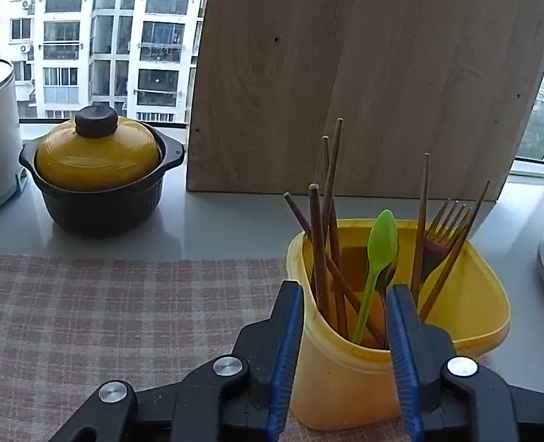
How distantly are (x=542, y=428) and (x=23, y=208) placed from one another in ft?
1.70

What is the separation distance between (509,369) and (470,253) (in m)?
0.19

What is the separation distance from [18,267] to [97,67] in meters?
0.32

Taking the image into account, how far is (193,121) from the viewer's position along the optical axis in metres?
0.45

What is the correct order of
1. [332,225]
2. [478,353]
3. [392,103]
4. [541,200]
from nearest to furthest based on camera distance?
1. [478,353]
2. [332,225]
3. [392,103]
4. [541,200]

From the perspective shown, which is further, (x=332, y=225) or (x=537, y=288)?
(x=537, y=288)

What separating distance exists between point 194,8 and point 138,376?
0.47 metres

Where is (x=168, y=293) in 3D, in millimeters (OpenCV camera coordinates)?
(-104, 71, 364)

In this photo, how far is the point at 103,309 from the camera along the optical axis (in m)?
0.33

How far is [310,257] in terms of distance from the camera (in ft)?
0.83

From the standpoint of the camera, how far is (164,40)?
0.51 m

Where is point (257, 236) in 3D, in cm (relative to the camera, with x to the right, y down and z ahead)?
(-1.8, 1.9, 45.4)

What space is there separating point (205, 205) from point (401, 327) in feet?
1.34

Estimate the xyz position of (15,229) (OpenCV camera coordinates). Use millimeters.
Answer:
(-311, 16, 381)

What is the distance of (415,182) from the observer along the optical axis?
0.57 m

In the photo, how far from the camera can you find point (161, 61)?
0.53 metres

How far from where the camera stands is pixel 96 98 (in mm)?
540

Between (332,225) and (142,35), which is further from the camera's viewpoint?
(142,35)

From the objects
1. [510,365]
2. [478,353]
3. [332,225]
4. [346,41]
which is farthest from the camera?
[346,41]

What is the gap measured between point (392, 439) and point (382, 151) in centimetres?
38.7

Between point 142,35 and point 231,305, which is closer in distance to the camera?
point 231,305

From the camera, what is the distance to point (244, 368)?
0.08m

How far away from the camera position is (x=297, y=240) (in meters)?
0.24
